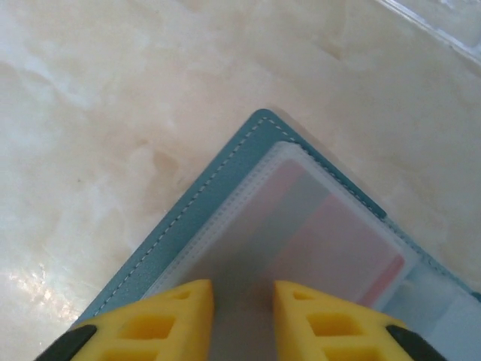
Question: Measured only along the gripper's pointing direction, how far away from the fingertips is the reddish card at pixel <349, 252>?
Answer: about 0.3 inches

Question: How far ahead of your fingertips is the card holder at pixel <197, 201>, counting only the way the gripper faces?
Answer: about 0.8 inches

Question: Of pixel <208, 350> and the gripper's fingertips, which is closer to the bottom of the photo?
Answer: pixel <208, 350>

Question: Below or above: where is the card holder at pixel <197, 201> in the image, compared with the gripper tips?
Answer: above

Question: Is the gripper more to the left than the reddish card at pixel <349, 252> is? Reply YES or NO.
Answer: YES

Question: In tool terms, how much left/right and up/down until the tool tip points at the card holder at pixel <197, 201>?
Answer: left 0.6 inches, up 0.9 inches

